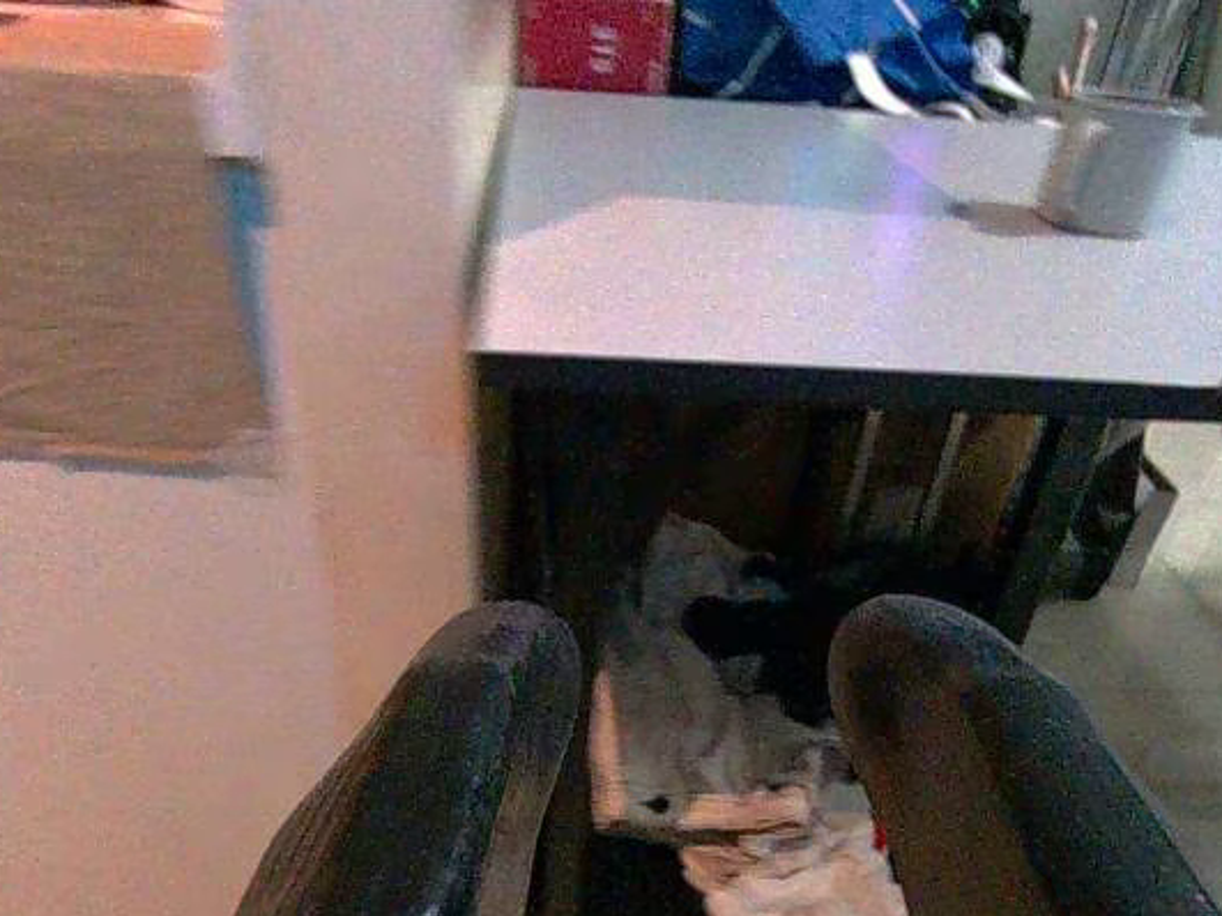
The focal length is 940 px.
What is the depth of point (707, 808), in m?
0.766
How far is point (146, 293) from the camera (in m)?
0.448
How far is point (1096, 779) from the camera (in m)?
0.066
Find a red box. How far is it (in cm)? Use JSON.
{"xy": [578, 44], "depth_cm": 92.2}
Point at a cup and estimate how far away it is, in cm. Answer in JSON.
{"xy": [1117, 148], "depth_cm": 56.7}
